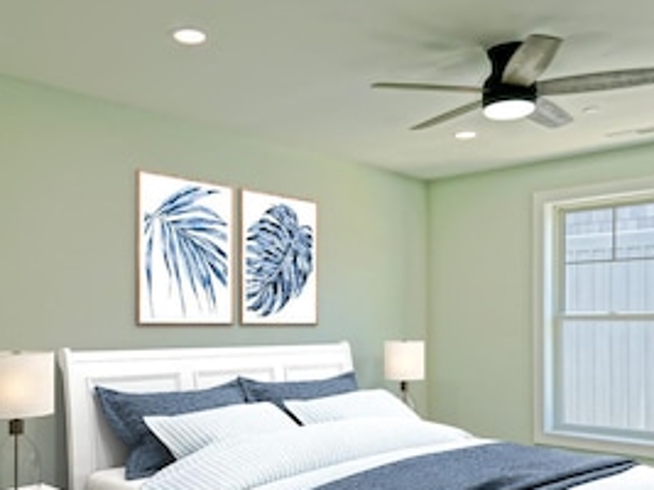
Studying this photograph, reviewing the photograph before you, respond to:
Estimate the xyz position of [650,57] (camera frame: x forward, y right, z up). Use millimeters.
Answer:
(3380, 1482, 840)

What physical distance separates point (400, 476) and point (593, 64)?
7.04ft

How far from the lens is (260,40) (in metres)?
3.15

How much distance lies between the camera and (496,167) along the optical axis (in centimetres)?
559

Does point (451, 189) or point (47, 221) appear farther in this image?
point (451, 189)

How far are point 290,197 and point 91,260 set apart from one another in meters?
1.59

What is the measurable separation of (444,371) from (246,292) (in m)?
2.08

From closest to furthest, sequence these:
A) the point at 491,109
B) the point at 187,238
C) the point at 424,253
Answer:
the point at 491,109, the point at 187,238, the point at 424,253

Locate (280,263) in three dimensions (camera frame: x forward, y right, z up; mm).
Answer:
(4802, -330, -148)

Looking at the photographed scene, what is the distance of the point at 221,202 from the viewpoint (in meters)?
4.49

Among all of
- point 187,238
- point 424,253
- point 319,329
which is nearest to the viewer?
point 187,238

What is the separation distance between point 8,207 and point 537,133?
3.19 m

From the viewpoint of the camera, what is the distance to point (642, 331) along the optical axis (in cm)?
498

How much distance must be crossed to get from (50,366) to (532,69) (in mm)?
2442

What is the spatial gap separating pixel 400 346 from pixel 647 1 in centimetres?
290

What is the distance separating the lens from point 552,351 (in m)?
5.32

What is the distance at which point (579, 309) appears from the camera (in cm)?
529

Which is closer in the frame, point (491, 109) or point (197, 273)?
point (491, 109)

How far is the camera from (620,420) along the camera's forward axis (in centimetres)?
502

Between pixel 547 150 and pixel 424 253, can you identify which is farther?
pixel 424 253

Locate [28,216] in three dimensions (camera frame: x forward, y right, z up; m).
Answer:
(3.55, -1.55, 0.13)

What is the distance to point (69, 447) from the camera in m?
3.41

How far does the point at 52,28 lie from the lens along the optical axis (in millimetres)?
2999
